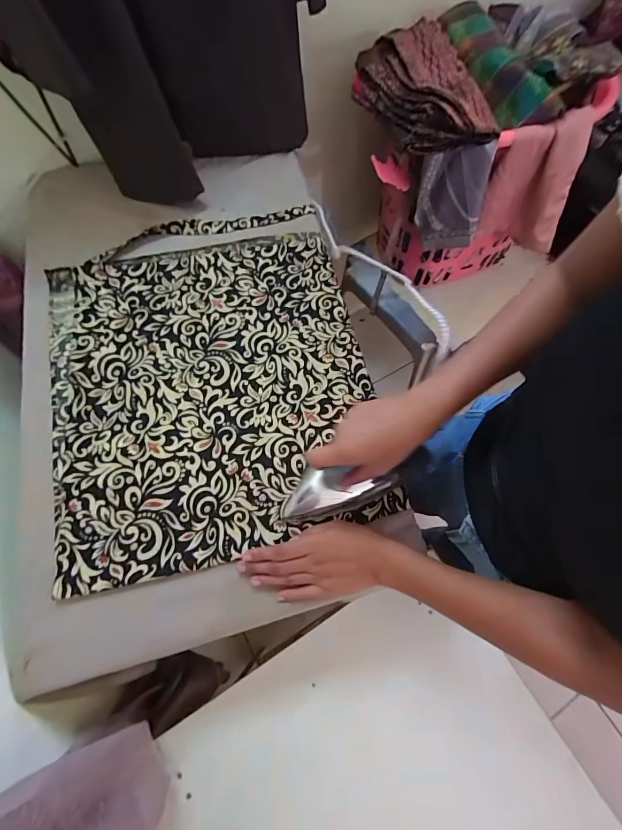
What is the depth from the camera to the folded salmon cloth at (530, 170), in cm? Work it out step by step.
Edge pixels: (587, 106), (531, 251)
True size across the view ≈ 32.1 cm
Apparent size = √((587 − 531)² + (251 − 106)²) = 155 px
Focal length ≈ 370 px
Depth = focal length × true size / apparent size = 370 × 32.1 / 155 = 76.6 cm
